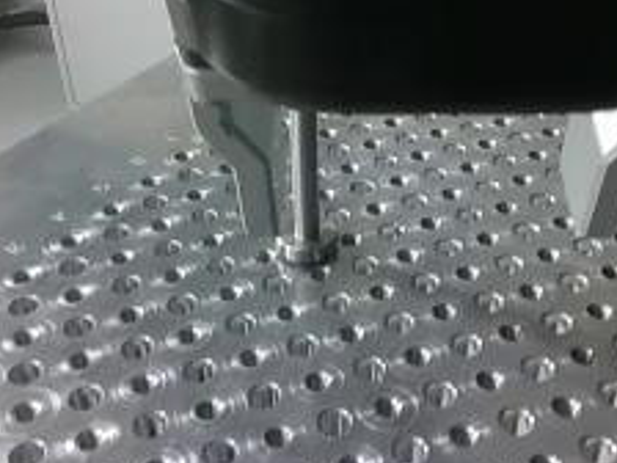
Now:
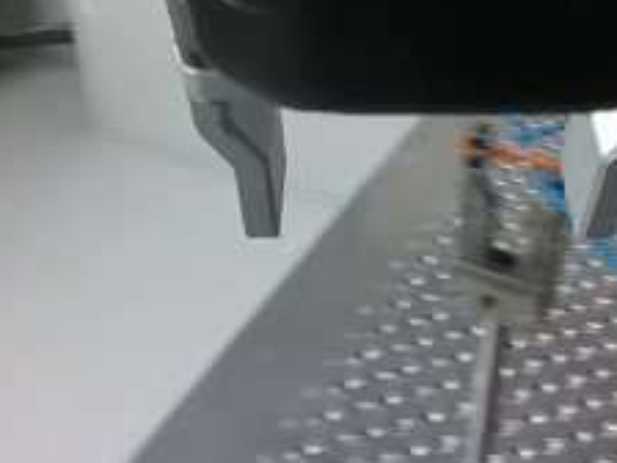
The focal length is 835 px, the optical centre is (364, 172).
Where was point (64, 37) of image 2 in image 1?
[42, 18]
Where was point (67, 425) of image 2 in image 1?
hidden
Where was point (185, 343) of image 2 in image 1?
hidden
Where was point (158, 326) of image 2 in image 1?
hidden
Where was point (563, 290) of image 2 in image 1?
hidden
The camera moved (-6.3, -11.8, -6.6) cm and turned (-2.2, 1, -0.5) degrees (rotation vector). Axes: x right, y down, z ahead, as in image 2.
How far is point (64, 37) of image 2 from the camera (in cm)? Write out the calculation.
Match in image 1: (42, 18)
Lens distortion: small
With the camera's turn undone = (42, 18) rotated by (2.2, -1, 0.5) degrees = (24, -20)
Parallax in y = -20 - 37 = -57 px
Pixels from centre = -20 - 172 = -192 px
Depth = (focal length · move down - pixels from centre · move ahead) / parallax = (835 · (-11.8) - (-192) · (-6.6)) / (-57) = (-9853 - 1267.2) / (-57) = -11120.2 / (-57) = 195.1 cm
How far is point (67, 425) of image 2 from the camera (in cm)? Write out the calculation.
Match in image 1: hidden, so can't triangulate
Depth by eye ≈ 118.7 cm
